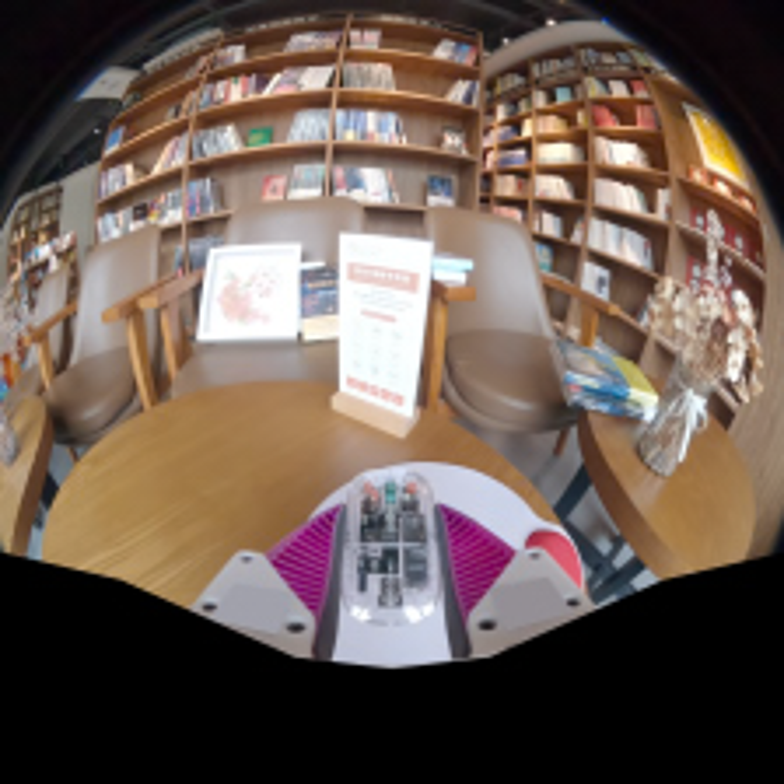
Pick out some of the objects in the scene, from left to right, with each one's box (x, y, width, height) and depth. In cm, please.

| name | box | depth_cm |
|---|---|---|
| brown leather chair | [140, 196, 224, 203] | 82.1 |
| white picture frame | [196, 245, 105, 98] | 77.0 |
| dark blue book | [301, 266, 39, 74] | 80.5 |
| white menu sign | [340, 234, 94, 182] | 29.4 |
| brown leather chair | [427, 206, 147, 228] | 74.0 |
| dark blue book | [427, 175, 28, 31] | 160.1 |

